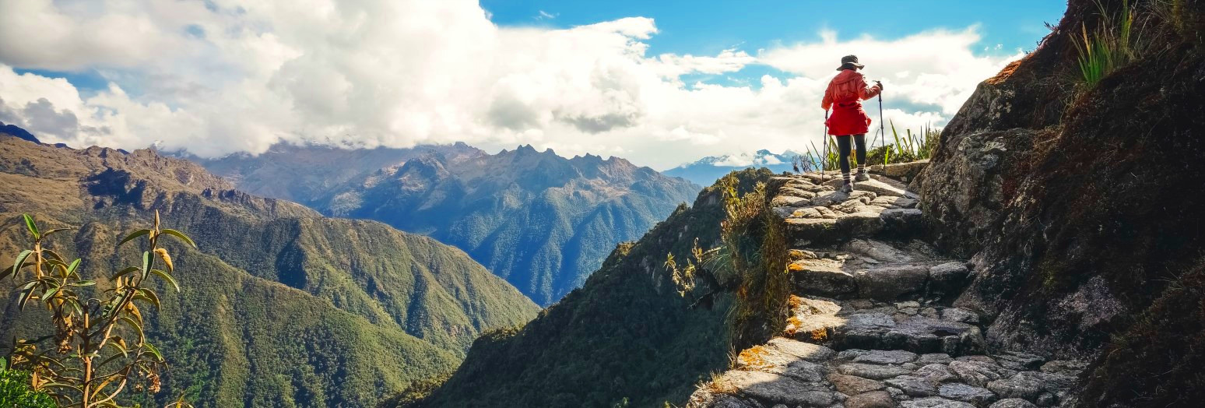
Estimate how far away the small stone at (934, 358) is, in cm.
495.3
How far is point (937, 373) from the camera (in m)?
4.668
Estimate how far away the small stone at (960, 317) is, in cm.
551.6
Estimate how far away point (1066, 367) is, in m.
4.418
